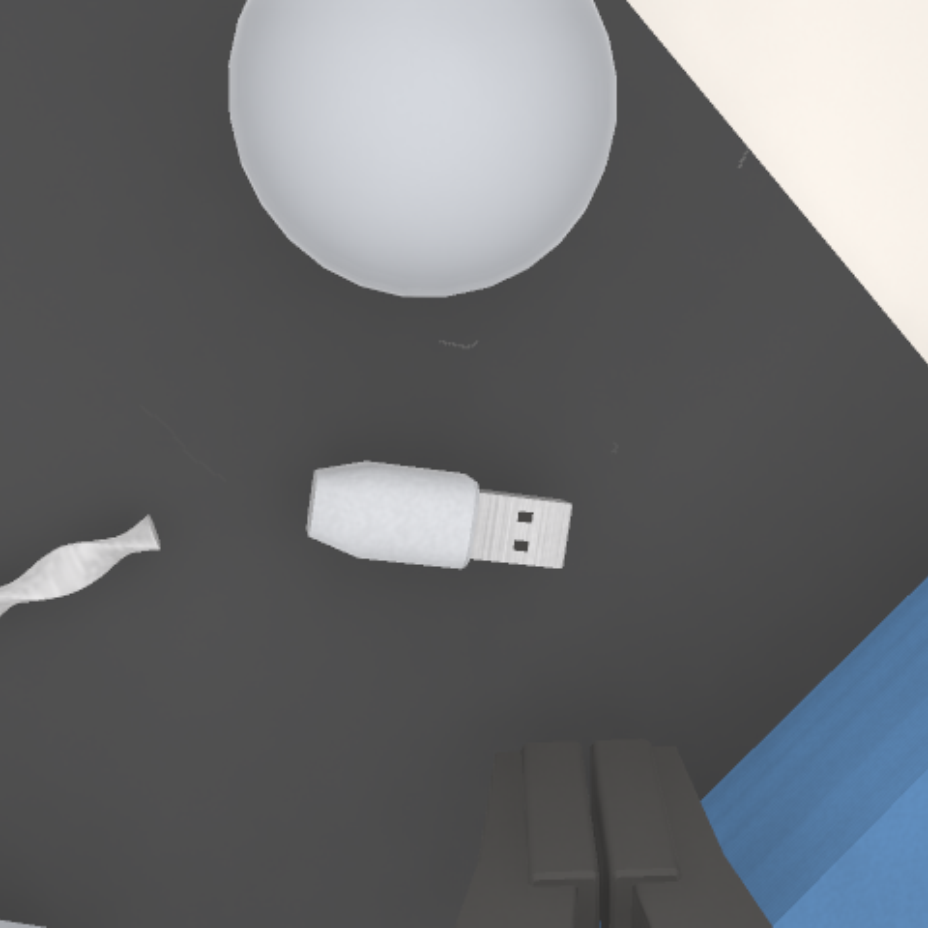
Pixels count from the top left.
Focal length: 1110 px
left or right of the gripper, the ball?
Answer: Left
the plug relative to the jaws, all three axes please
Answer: 0.7 in to the left, 1.4 in up and 0.2 in forward
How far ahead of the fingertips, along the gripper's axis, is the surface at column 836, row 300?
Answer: Approx. 1.4 in
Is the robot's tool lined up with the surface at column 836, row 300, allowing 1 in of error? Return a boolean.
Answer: False
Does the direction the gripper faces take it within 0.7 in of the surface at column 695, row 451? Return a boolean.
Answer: False
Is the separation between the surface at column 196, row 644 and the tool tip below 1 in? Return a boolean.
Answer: False
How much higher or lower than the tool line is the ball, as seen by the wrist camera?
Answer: 3.1 in up
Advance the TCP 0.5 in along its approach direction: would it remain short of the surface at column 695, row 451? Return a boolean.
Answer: True
